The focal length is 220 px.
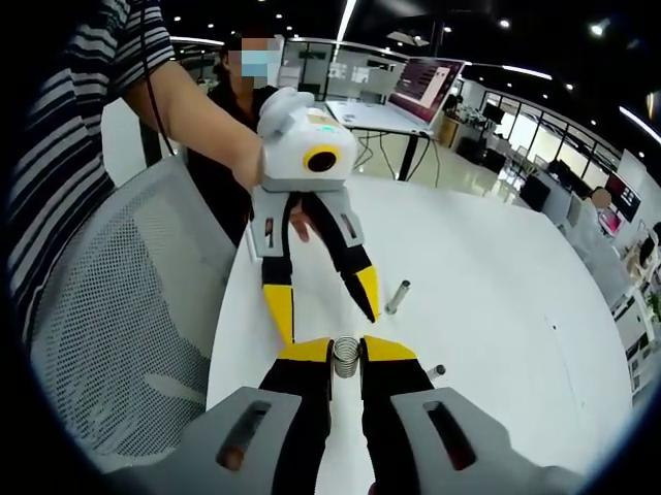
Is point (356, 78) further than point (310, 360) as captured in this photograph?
Yes

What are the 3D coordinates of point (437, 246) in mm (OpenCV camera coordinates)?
(186, 6, 386)

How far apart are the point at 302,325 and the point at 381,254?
0.572 ft

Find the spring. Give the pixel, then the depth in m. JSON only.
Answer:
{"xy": [347, 352], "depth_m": 0.112}

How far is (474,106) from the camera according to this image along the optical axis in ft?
13.389

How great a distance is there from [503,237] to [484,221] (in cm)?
7.2

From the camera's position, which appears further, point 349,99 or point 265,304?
point 349,99

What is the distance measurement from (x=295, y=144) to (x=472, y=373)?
31.9 centimetres

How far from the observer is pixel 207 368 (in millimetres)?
199

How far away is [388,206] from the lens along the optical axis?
1.523 feet

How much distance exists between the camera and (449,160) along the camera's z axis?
384.8 centimetres

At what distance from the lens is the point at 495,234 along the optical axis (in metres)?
0.464

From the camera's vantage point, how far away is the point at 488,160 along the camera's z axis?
13.122 ft

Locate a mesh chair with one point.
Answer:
(123, 308)

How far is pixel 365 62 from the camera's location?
3947mm

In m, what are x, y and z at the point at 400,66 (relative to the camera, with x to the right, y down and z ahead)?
(1.522, -4.427, 3.950)

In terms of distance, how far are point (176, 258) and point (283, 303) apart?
156mm

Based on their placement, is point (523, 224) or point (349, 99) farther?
point (349, 99)

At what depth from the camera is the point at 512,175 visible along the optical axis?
3707mm
